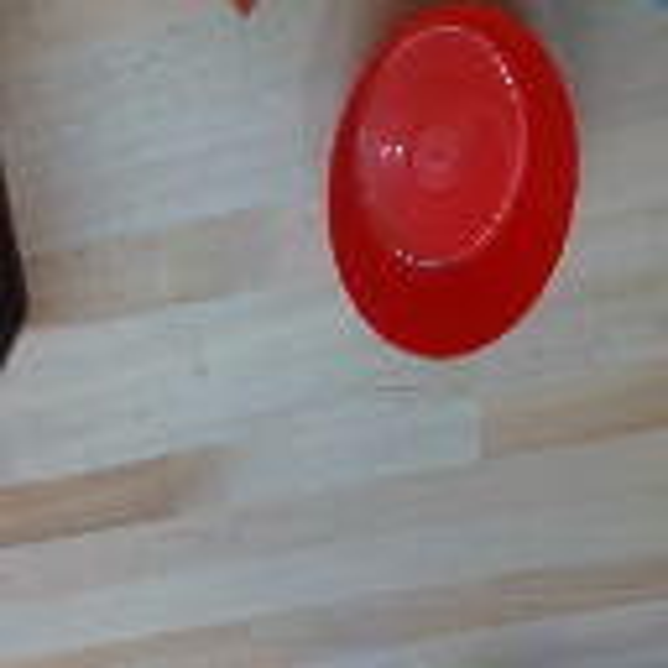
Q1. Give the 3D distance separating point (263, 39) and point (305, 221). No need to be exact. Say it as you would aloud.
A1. eight centimetres

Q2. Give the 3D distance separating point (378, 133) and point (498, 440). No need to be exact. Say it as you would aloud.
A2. seventeen centimetres

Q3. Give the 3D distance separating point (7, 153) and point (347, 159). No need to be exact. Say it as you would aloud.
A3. eighteen centimetres

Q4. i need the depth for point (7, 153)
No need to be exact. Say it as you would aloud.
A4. thirty-five centimetres

